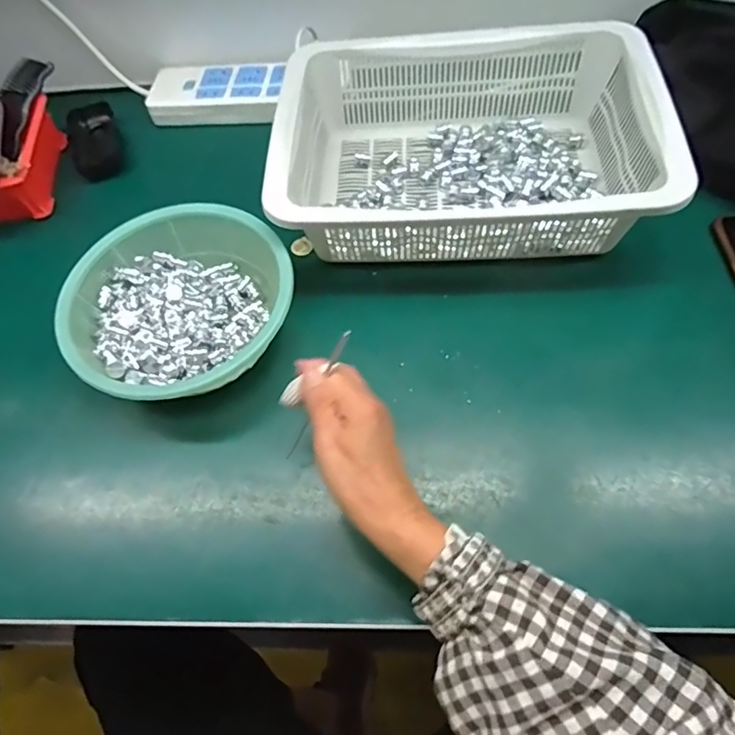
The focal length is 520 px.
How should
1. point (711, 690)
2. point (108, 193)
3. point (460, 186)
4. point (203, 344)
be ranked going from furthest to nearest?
point (108, 193) > point (460, 186) > point (203, 344) > point (711, 690)

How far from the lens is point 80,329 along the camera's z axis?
430 millimetres

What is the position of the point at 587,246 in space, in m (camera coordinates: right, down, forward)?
(0.190, -0.104, 0.459)

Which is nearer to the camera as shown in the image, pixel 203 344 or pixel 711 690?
pixel 711 690

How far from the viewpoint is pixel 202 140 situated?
0.632 metres

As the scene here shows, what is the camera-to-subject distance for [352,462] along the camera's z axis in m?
0.306

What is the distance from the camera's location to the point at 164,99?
2.005 ft

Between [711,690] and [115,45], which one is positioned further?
[115,45]

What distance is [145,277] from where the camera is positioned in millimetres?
475

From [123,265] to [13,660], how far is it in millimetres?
1108

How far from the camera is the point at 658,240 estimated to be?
47.6cm

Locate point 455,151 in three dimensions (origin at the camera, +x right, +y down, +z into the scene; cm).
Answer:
(8.9, -22.1, 54.4)

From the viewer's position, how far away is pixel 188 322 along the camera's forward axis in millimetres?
446

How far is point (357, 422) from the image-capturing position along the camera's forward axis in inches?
12.64

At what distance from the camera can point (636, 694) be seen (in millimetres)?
249

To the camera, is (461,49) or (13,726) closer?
(461,49)

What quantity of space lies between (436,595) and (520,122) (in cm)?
48.5

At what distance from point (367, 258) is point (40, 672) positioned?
120.0cm

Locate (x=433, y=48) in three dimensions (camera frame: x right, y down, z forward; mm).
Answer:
(67, -327, 546)

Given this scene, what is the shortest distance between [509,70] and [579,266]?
0.233 meters

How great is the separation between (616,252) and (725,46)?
0.823 ft

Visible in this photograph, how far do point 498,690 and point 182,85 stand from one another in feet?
2.219

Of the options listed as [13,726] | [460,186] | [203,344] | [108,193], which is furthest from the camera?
[13,726]
